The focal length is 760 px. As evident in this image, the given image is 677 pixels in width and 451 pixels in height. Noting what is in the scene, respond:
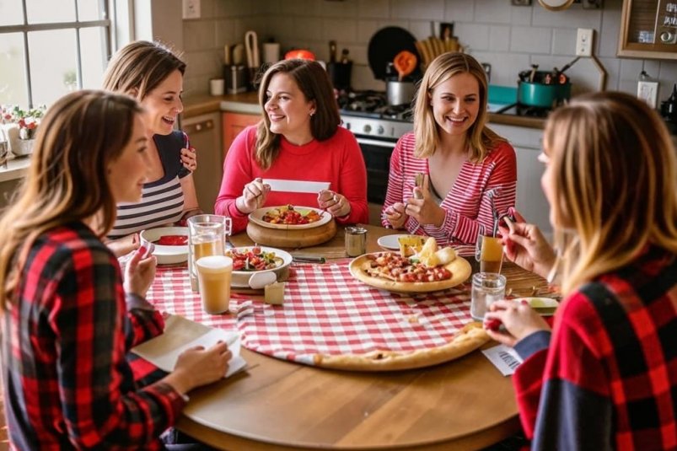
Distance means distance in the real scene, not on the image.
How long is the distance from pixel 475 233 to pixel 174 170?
3.35 feet

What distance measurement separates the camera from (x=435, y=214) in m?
2.40

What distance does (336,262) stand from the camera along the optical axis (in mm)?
2193

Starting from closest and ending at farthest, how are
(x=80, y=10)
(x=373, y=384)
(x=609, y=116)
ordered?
(x=609, y=116)
(x=373, y=384)
(x=80, y=10)

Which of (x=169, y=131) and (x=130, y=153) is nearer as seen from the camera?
(x=130, y=153)

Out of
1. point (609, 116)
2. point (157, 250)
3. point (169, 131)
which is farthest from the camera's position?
point (169, 131)

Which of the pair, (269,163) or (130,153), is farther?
(269,163)

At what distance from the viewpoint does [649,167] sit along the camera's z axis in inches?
49.6

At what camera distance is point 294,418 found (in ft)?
4.53

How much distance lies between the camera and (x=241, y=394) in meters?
1.46

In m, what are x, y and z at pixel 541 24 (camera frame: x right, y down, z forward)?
(1.10, -1.09, 4.12)

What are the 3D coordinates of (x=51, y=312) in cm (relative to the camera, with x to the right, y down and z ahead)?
(-48, 14, 126)

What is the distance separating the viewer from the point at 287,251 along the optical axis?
7.46ft

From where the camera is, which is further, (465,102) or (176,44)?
(176,44)

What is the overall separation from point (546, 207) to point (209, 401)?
8.73ft

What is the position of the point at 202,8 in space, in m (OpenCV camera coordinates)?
(-0.78, -1.25, 4.36)

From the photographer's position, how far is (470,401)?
1453 millimetres

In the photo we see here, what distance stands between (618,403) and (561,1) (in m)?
3.01

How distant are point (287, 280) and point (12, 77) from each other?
214cm

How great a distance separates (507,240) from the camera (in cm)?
195

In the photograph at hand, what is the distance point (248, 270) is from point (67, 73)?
2282 mm

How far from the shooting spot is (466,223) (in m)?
2.45

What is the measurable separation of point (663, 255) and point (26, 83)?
3.10m
